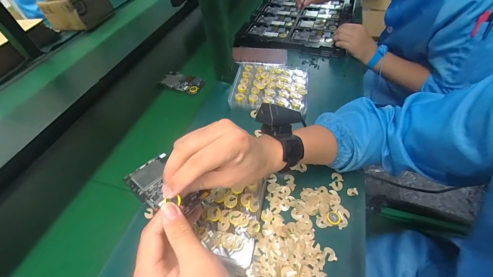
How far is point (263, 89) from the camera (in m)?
0.52
